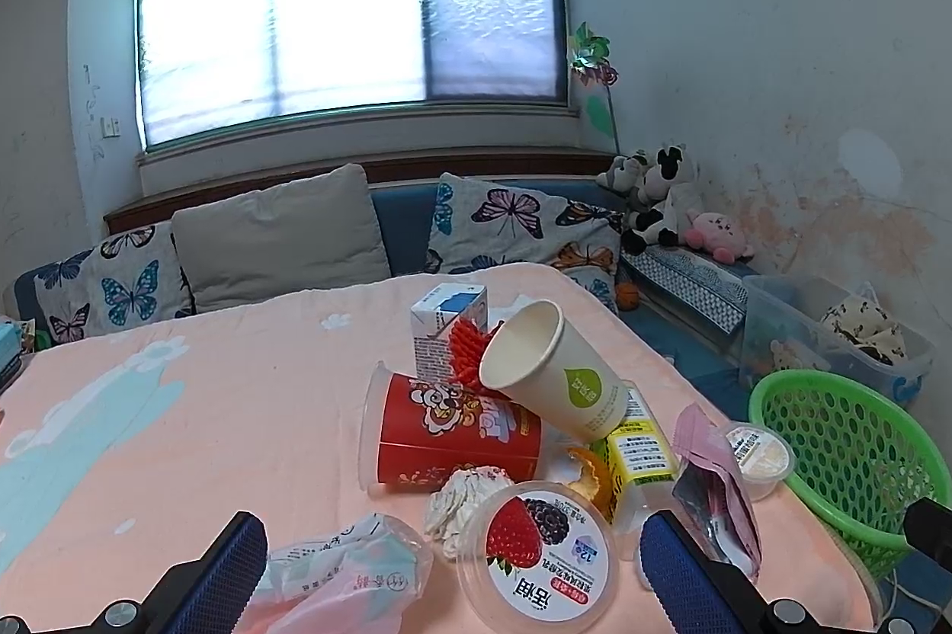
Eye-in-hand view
<question>How long is it, the white paper cup located at 584,393? I need it in mm. No need to be exact. Spell it out.</question>
<answer>Ninety-eight millimetres</answer>
<question>Looking at the white paper cup located at 584,393, how wide is it? I need it in mm. No need to be exact. Spell it out.</question>
<answer>Fifty-four millimetres</answer>
